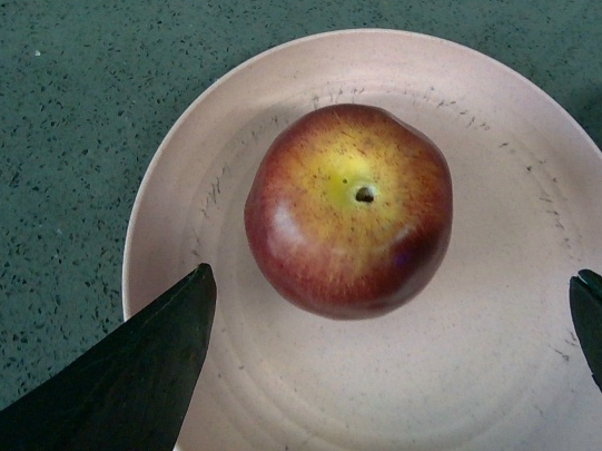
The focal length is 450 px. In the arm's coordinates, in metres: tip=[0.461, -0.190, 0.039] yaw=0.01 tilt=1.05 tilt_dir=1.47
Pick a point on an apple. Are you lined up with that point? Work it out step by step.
Apple: pixel (351, 208)
Going straight down, the gripper lands at: (321, 353)
Gap right in the image ≈ -0.005 m, ignoring height (the point only appears right of the landing spot because of the viewpoint)
Gap up in the image ≈ 0.029 m
Image right, in the arm's axes = (cos(yaw), sin(yaw)) = (cos(0.01), sin(0.01)) = (1.000, 0.010)
Image up, in the arm's axes = (-sin(yaw), cos(yaw)) = (-0.010, 1.000)
Move = gap right × image right + gap up × image up = -0.005 × (1.000, 0.010) + 0.029 × (-0.010, 1.000) = (-0.005, 0.029) m
New position = tip + move = (0.461, -0.190) + (-0.005, 0.029) = (0.456, -0.161) m
Distance to move = √((-0.005)² + 0.029²) = 0.029 m
Lined up (within 0.02 m)? 0.029 ≥ 0.02, so no
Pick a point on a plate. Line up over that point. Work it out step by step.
Plate: pixel (517, 252)
Going straight down, the gripper lands at: (321, 353)
Gap right in the image ≈ 0.091 m
Gap up in the image ≈ 0.048 m
Image right, in the arm's axes = (cos(yaw), sin(yaw)) = (cos(0.01), sin(0.01)) = (1.000, 0.010)
Image up, in the arm's axes = (-sin(yaw), cos(yaw)) = (-0.010, 1.000)
Move = gap right × image right + gap up × image up = 0.091 × (1.000, 0.010) + 0.048 × (-0.010, 1.000) = (0.091, 0.049) m
New position = tip + move = (0.461, -0.190) + (0.091, 0.049) = (0.552, -0.141) m
Distance to move = √(0.091² + 0.049²) = 0.103 m
Already lined up (within 0.02 m)? 0.103 ≥ 0.02, so no
